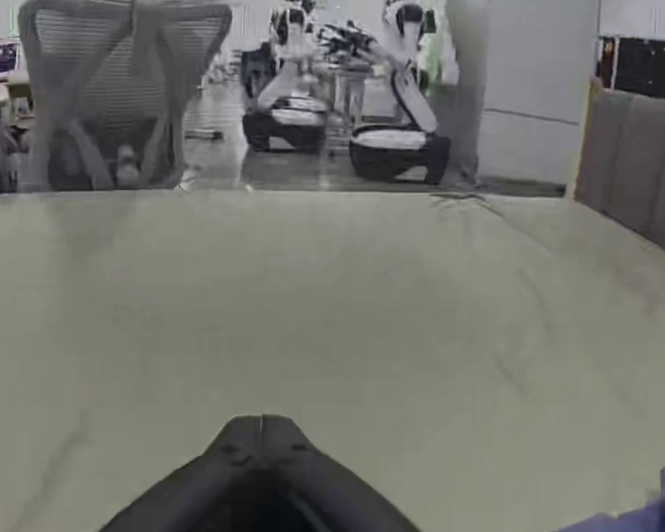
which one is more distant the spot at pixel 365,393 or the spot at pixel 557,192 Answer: the spot at pixel 557,192
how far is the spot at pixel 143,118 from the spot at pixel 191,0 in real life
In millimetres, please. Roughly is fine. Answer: 324 millimetres
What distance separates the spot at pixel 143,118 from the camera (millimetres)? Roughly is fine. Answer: 992 millimetres
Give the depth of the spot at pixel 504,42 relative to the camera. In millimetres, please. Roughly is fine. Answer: 2768 millimetres
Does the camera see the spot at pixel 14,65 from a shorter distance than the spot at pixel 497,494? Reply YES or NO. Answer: NO
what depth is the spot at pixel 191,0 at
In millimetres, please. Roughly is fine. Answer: 840 millimetres
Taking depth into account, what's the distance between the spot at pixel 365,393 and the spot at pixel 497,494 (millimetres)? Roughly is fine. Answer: 168 millimetres
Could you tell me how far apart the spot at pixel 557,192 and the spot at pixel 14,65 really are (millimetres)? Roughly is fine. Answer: 3581 millimetres
